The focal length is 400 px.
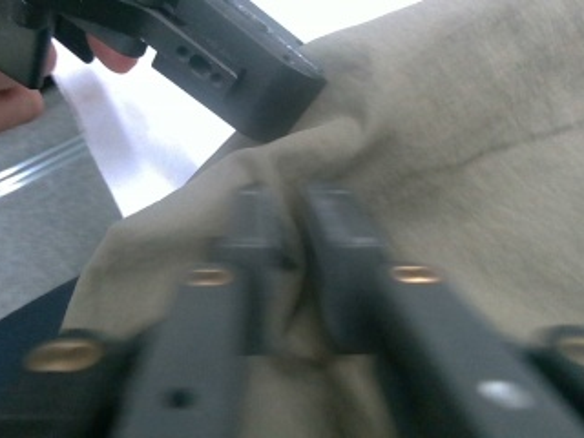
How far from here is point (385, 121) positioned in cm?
10.8

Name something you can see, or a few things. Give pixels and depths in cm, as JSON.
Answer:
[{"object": "cloth", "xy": [495, 119], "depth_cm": 12.0}]

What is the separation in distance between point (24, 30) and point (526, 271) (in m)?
0.146

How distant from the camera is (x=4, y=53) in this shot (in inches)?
4.11

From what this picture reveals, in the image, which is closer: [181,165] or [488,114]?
[488,114]

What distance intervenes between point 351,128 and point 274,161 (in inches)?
0.87

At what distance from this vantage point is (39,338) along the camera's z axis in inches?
7.92

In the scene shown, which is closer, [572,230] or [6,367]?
[572,230]

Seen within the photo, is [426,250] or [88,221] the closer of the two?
[426,250]

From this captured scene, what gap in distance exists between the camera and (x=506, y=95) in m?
0.121

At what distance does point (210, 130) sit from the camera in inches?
6.79

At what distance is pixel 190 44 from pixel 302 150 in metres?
0.043

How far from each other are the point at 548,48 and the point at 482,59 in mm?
25

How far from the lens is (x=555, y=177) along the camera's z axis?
0.118m

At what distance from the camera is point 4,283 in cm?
86.1

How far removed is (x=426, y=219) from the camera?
110mm

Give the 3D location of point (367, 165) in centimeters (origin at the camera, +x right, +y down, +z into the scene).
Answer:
(2.0, -1.5, 10.9)

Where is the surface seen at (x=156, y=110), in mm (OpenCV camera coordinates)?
(-63, -51, 180)
